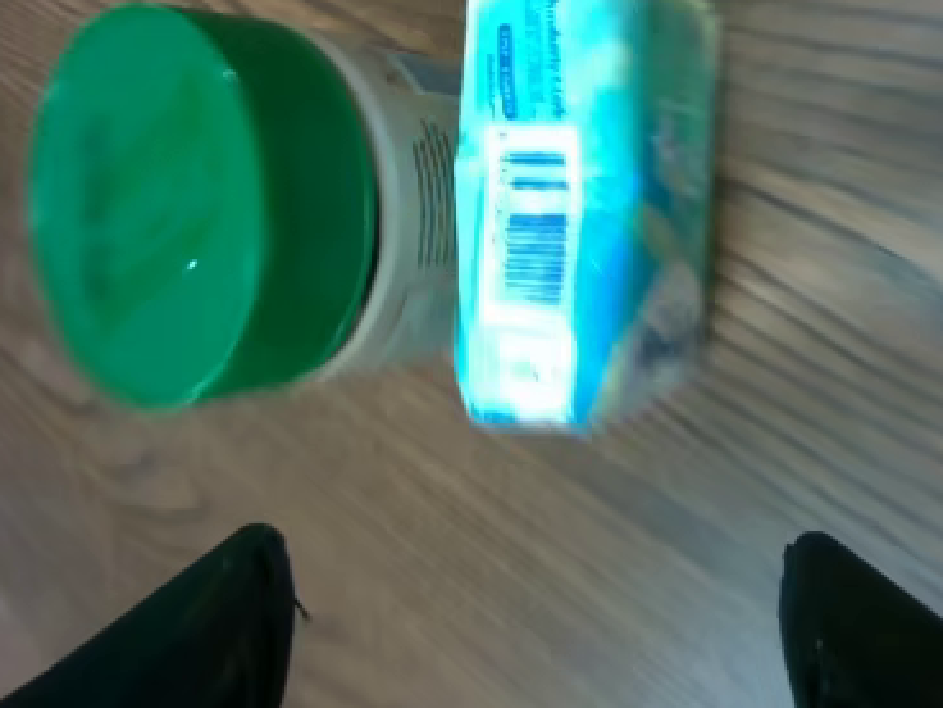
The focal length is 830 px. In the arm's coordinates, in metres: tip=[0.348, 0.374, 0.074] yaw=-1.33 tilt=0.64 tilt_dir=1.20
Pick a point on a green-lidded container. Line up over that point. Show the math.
Green-lidded container: pixel (219, 191)
Spot straight below the gripper: (764, 416)
Offset right in the image: about -0.057 m
Offset up in the image: about 0.044 m
Image right, in the arm's axes = (cos(yaw), sin(yaw)) = (cos(-1.33), sin(-1.33)) = (0.238, -0.971)
Image up, in the arm's axes = (-sin(yaw), cos(yaw)) = (0.971, 0.238)
Move = offset right * image right + offset up * image up = -0.057 * (0.238, -0.971) + 0.044 * (0.971, 0.238) = (0.029, 0.066) m
Goal = tip + move = (0.348, 0.374) + (0.029, 0.066) = (0.377, 0.440) m
Distance to move = sqrt(0.029^2 + 0.066^2) = 0.072 m
Lined up to begin with (within 0.02 m)? 0.072 >= 0.02, so no
